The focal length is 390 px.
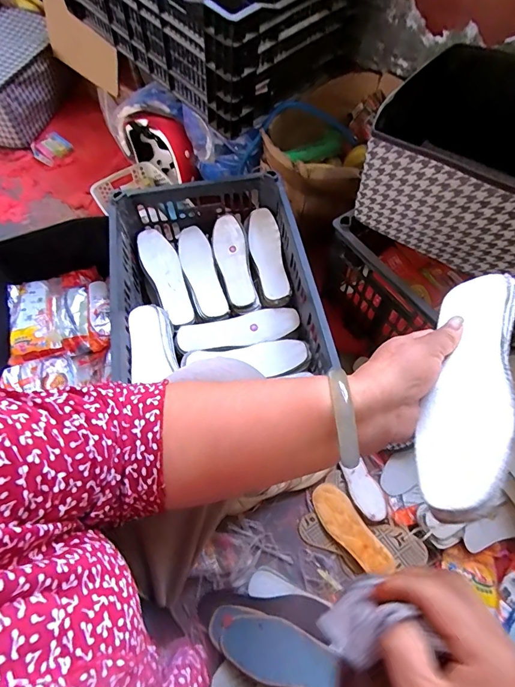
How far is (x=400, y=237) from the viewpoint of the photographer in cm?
70.2

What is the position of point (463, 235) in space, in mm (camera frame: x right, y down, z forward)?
(321, -169, 611)

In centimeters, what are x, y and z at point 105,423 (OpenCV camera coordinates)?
(-10.9, 5.8, 28.2)

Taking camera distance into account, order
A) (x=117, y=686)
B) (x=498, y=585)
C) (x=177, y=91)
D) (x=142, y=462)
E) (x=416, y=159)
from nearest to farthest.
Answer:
(x=117, y=686)
(x=142, y=462)
(x=416, y=159)
(x=498, y=585)
(x=177, y=91)

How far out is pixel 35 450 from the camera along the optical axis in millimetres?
228

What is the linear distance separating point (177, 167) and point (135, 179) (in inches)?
5.21

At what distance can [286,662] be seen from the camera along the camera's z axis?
62.1 centimetres

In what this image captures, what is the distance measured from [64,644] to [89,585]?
3.5 centimetres

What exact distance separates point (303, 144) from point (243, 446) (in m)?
0.846

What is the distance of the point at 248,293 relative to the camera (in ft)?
2.593

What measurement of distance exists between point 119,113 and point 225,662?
1.249 metres

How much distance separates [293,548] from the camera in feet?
2.408

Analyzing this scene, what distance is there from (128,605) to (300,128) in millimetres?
961

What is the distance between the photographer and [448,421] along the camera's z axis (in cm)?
27.8

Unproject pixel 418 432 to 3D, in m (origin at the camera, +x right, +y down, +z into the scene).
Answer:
(0.121, 0.067, 0.295)

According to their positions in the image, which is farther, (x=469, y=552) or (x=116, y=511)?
(x=469, y=552)

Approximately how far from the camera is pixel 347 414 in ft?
0.909

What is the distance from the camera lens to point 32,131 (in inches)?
51.29

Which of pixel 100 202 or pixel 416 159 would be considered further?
pixel 100 202

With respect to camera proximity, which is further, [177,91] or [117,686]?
[177,91]

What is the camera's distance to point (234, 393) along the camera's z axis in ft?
1.005

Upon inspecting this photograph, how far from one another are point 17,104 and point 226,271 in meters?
0.991

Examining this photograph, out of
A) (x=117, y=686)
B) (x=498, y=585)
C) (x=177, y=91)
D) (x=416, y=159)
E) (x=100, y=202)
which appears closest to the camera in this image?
(x=117, y=686)
